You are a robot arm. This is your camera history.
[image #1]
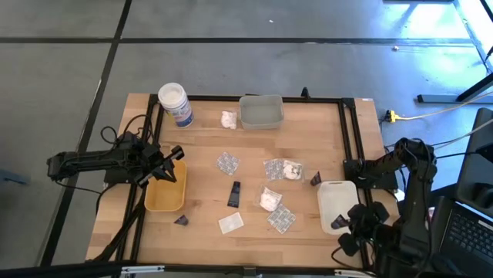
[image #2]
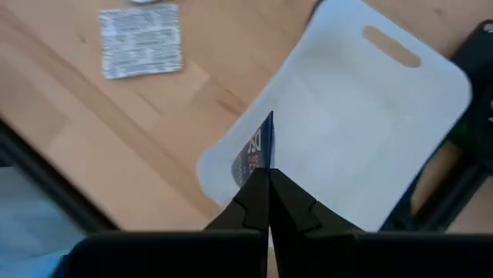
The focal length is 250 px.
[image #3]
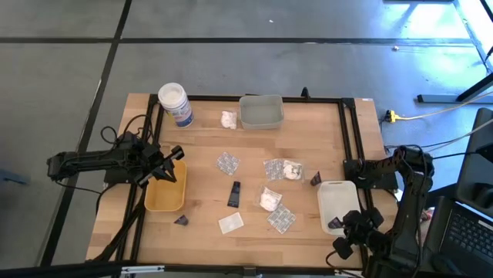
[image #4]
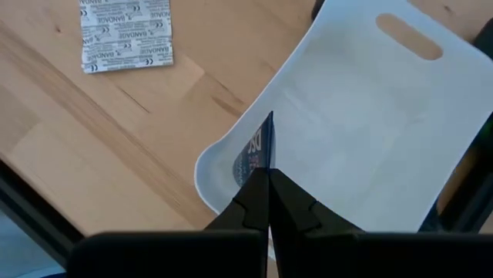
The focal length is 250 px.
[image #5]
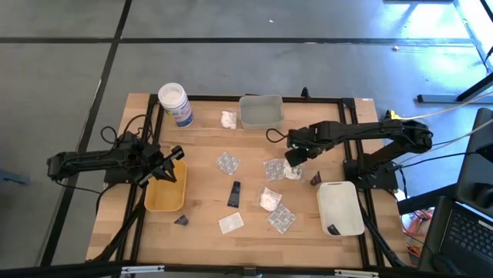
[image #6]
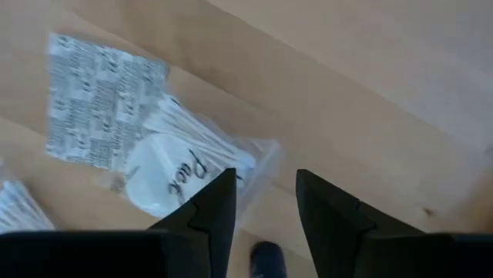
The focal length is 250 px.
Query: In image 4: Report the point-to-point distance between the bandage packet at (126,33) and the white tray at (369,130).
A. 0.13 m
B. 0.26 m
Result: B
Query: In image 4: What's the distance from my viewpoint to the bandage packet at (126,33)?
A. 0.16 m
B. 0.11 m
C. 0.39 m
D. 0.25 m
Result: D
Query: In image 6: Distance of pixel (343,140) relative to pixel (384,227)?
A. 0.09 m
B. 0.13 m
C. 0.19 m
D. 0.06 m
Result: B
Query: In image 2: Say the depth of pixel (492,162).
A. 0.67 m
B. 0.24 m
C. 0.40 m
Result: B
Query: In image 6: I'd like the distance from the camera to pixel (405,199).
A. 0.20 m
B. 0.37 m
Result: A
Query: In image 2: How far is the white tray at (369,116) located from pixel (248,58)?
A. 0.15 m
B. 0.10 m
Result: A
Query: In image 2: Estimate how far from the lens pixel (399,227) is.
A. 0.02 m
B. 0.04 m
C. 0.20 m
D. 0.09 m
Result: C
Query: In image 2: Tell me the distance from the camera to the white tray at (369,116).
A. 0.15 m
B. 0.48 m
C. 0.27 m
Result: C
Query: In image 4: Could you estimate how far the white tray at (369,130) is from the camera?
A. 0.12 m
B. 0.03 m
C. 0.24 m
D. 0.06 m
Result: C
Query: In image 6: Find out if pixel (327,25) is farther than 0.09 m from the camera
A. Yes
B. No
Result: A
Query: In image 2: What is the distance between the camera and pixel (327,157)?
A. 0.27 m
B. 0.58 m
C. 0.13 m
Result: A
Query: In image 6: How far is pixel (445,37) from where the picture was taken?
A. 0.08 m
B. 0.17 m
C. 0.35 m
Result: B
